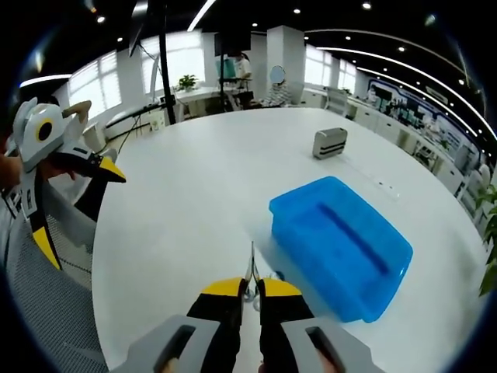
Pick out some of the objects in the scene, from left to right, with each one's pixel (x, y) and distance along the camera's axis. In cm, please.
white desk: [182, 99], 154.9 cm
green potted plant: [187, 82], 212.4 cm
gray mesh chair: [296, 89], 173.8 cm
gray rectangular box: [331, 142], 33.5 cm
gray mesh chair: [336, 102], 208.3 cm
blue plastic bin: [350, 254], 17.7 cm

